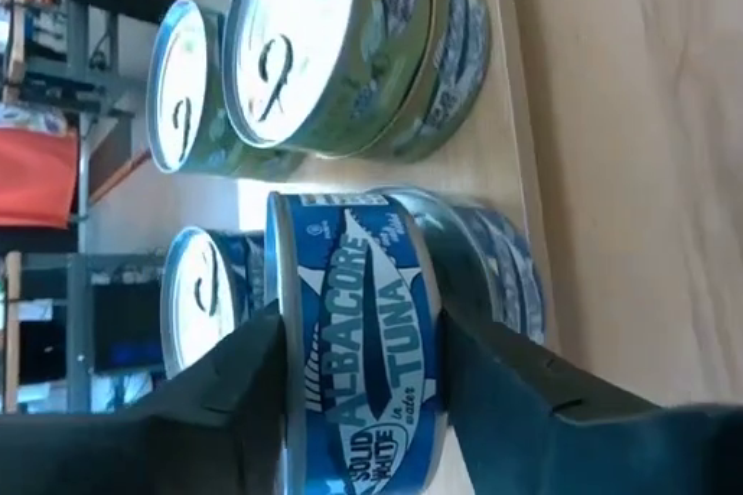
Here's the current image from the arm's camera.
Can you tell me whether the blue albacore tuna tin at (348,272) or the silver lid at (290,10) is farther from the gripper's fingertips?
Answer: The silver lid
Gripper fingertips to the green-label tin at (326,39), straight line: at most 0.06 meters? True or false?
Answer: False
